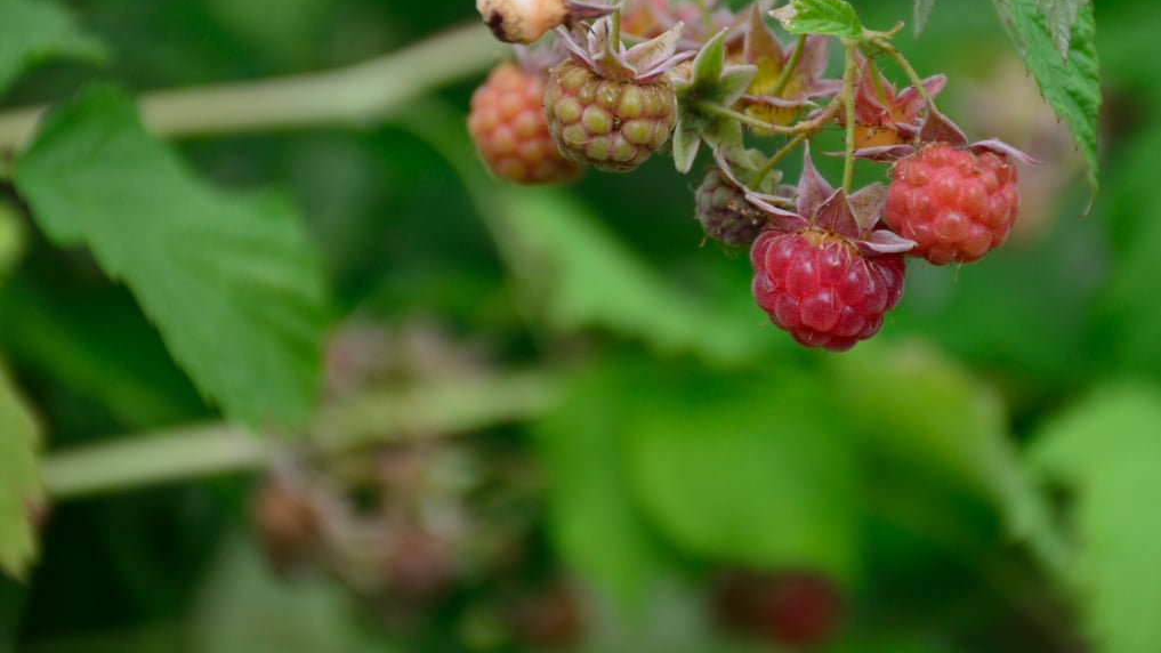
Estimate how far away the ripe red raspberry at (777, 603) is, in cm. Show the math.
Edge pixels: (713, 603), (842, 609)
Physical span ≈ 2.6 cm
Span in pixels = √((842 − 713)² + (609 − 603)²) = 129 px
Focal length ≈ 4620 px
Depth = focal length × physical span / span in pixels = 4620 × 2.6 / 129 = 93.1 cm
